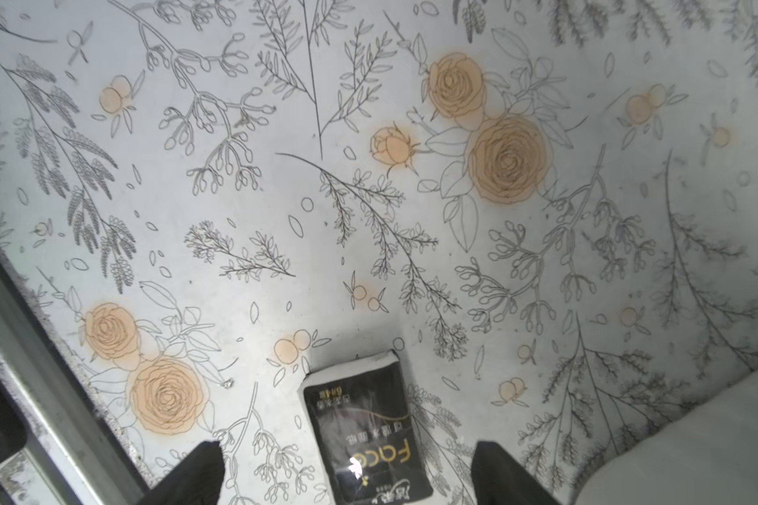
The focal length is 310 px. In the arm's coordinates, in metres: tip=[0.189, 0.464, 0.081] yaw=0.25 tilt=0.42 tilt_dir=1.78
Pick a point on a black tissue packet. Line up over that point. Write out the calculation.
Black tissue packet: at (367, 437)
Where the gripper would land: (347, 400)
Gap right in the picture ≈ 0.008 m
Gap up in the picture ≈ -0.016 m
Picture right, in the arm's axes = (cos(yaw), sin(yaw)) = (cos(0.25), sin(0.25)) = (0.969, 0.247)
Picture up, in the arm's axes = (-sin(yaw), cos(yaw)) = (-0.247, 0.969)
Move = gap right × picture right + gap up × picture up = 0.008 × (0.969, 0.247) + (-0.016) × (-0.247, 0.969) = (0.012, -0.014) m
New position = tip + move = (0.189, 0.464) + (0.012, -0.014) = (0.201, 0.450) m
Distance to move = √(0.012² + (-0.014)²) = 0.018 m
Already lined up (within 0.02 m)? 0.018 < 0.02, so yes
